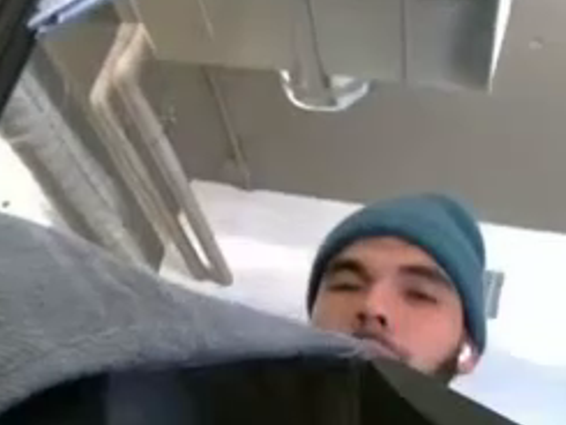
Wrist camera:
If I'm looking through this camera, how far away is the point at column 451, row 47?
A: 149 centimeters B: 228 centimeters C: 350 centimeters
B
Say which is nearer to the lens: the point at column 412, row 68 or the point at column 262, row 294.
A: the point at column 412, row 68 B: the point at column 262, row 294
A
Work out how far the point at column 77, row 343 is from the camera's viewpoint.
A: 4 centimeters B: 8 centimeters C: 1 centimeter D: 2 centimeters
B
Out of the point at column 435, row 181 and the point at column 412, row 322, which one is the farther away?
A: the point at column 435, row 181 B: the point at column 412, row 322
A
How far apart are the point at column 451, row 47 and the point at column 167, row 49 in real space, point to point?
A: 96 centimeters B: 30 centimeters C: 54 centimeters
A
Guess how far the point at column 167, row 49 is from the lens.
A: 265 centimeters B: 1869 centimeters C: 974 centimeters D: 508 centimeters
A
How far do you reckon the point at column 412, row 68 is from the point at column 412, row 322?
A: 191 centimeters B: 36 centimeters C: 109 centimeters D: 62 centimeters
A
